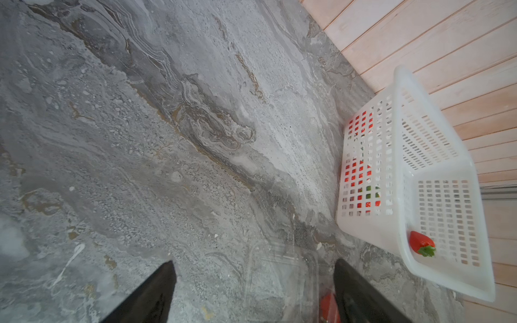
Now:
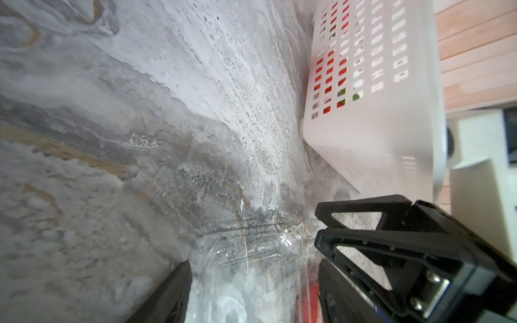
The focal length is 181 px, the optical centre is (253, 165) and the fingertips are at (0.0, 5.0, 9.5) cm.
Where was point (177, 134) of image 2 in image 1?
[269, 177]
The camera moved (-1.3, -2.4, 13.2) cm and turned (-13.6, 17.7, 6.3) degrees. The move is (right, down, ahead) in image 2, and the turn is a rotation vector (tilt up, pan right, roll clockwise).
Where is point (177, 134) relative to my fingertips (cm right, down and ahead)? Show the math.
Match in image 1: (269, 177)
Lens distortion: small
Corrected for the turn = (269, 177) rotated by (13.6, -17.7, -6.3) degrees = (211, 135)
Disparity in x = 211 - 177 = 34 px
Pixels from centre = 211 - 253 = -42 px
Depth = (focal length * move right - pixels from centre * move ahead) / disparity = (181 * (-1.3) - (-42) * 13.2) / 34 = (-235.3 - (-554.4)) / 34 = 319.1 / 34 = 9.4 cm
Right of the camera = (x - centre x) * depth / focal length = (177 - 253) * 9.4 / 181 = -3.9 cm
Down from the camera = (y - centre y) * depth / focal length = (134 - 165) * 9.4 / 181 = -1.6 cm
Offset = (right, down, depth) - fingertips = (-3.9, -1.6, 9.4) - (0.0, 5.0, 9.5) = (-3.9, -6.6, -0.1) cm
If I closed now, would that point be between the fingertips? no
